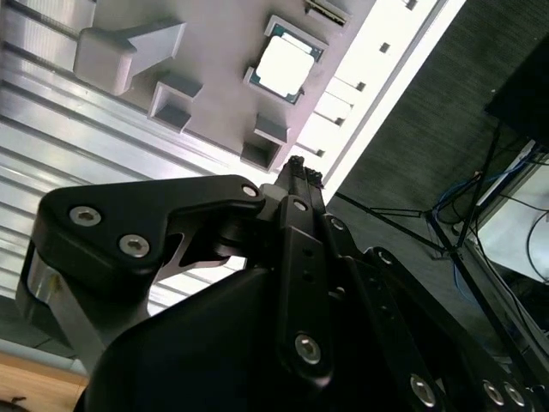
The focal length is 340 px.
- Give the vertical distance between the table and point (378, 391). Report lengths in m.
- 0.303 meters
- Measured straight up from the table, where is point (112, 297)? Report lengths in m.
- 0.293 meters
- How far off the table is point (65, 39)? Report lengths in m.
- 0.000 meters
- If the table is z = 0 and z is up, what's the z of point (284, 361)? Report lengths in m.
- 0.306 meters
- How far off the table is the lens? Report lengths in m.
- 0.341 meters
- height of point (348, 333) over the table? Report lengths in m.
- 0.288 meters
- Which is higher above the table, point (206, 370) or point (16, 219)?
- point (206, 370)
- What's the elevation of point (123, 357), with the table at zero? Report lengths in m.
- 0.309 meters
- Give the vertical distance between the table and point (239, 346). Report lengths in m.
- 0.301 meters
